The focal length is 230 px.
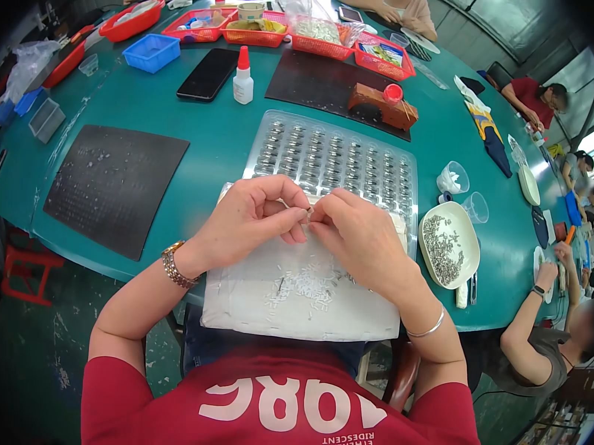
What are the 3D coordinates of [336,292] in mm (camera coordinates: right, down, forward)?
(48, 84, 266)

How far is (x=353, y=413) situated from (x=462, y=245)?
35.6 centimetres

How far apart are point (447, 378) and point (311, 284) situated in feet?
0.843

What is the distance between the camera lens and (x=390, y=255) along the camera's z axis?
215mm

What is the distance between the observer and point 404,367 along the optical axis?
33.4 cm

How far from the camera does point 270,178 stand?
0.221 metres

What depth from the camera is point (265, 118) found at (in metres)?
0.334

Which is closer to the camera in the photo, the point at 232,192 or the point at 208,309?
the point at 232,192

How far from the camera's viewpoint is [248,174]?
11.91 inches

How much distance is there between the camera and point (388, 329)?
0.265 metres

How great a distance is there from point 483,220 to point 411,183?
0.206 m

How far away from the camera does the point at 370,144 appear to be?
0.352 m

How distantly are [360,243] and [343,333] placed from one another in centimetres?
12.3

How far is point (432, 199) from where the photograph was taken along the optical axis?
1.306ft

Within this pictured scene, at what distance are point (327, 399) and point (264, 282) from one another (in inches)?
6.42

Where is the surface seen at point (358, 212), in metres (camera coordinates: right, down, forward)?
(0.058, -0.010, 0.213)

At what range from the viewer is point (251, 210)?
0.723 ft

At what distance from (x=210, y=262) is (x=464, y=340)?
2.639 feet

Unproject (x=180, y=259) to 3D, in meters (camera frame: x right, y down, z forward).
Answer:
(-0.119, 0.036, 0.210)
